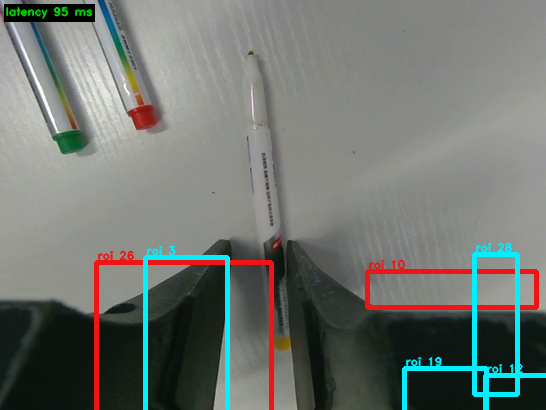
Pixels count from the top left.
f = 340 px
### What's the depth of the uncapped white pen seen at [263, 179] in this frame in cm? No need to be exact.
~14cm.

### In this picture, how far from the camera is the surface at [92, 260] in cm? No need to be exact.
~15cm.

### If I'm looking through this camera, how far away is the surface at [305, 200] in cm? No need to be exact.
~15cm.

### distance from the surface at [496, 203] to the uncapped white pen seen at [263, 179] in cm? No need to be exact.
~11cm.

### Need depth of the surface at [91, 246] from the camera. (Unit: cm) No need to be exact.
~15cm.

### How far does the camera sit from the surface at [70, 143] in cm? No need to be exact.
~14cm.

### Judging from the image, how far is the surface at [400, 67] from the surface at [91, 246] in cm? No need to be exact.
~16cm.

